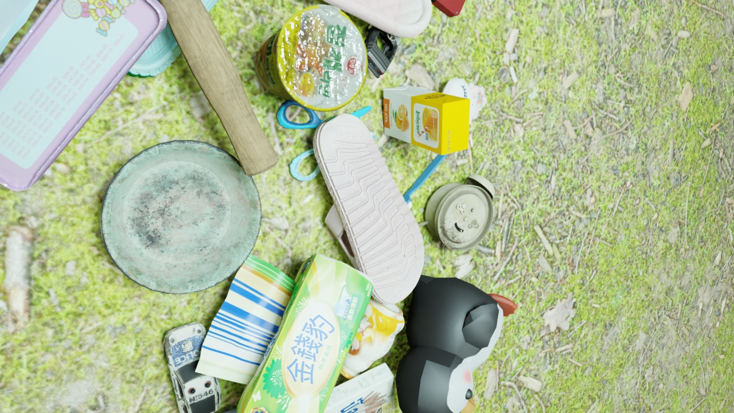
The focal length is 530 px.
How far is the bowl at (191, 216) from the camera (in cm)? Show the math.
Opposite edges: (100, 216), (261, 216)
Physical span across the line of sight ≈ 16.7 cm
Span in the image = 261 − 100 = 161 px
Distance from the camera = focal length × physical span / span in the image = 530 × 16.7 / 161 = 55.0 cm
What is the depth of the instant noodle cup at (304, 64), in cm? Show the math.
Opposite edges: (254, 58), (367, 58)
Physical span across the line of sight ≈ 11.8 cm
Span in the image = 367 − 254 = 113 px
Distance from the camera = focal length × physical span / span in the image = 530 × 11.8 / 113 = 55.3 cm
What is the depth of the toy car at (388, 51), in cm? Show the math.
Opposite edges: (393, 35), (375, 77)
Physical span across the line of sight ≈ 5.4 cm
Span in the image = √((393 − 375)² + (77 − 35)²) = 46 px
Distance from the camera = focal length × physical span / span in the image = 530 × 5.4 / 46 = 62.2 cm
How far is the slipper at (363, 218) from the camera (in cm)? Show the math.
Opposite edges: (324, 122), (410, 294)
Physical span across the line of sight ≈ 23.7 cm
Span in the image = √((410 − 324)² + (294 − 122)²) = 192 px
Distance from the camera = focal length × physical span / span in the image = 530 × 23.7 / 192 = 65.4 cm
